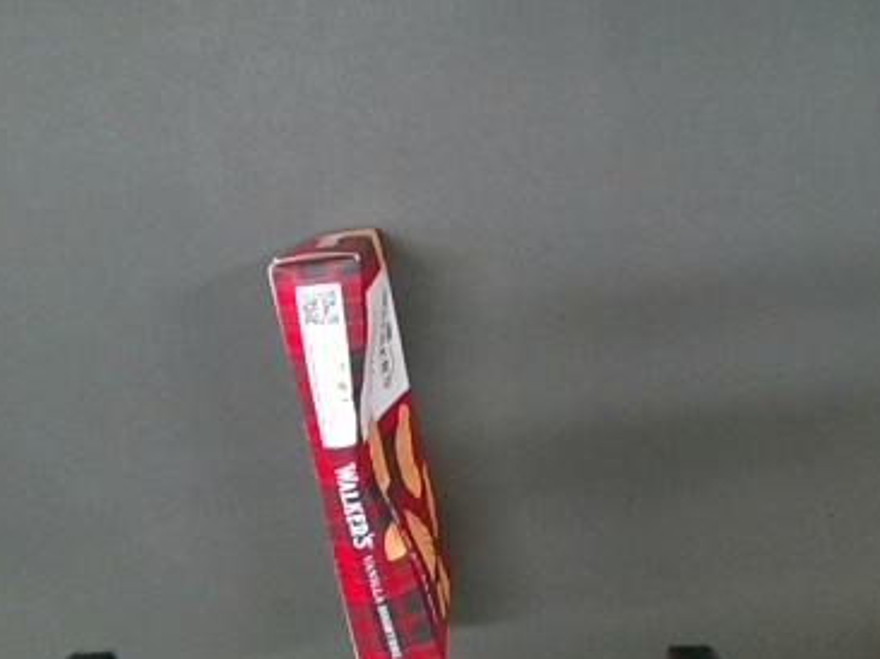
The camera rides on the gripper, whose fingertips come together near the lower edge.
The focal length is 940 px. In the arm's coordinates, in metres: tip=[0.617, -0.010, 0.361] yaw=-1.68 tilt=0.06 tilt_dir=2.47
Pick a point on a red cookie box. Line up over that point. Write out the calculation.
Red cookie box: at (371, 460)
Where the gripper would land: (451, 312)
Offset right in the picture ≈ -0.036 m
Offset up in the picture ≈ -0.057 m
Picture right, in the arm's axes = (cos(yaw), sin(yaw)) = (cos(-1.68), sin(-1.68)) = (-0.109, -0.994)
Picture up, in the arm's axes = (-sin(yaw), cos(yaw)) = (0.994, -0.109)
Move = offset right · picture right + offset up · picture up = -0.036 · (-0.109, -0.994) + (-0.057) · (0.994, -0.109) = (-0.053, 0.042) m
Goal = tip + move = (0.617, -0.010) + (-0.053, 0.042) = (0.564, 0.032) m
Distance to move = √((-0.053)² + 0.042²) = 0.068 m
Lined up before moving (within 0.02 m)? 0.068 ≥ 0.02, so no
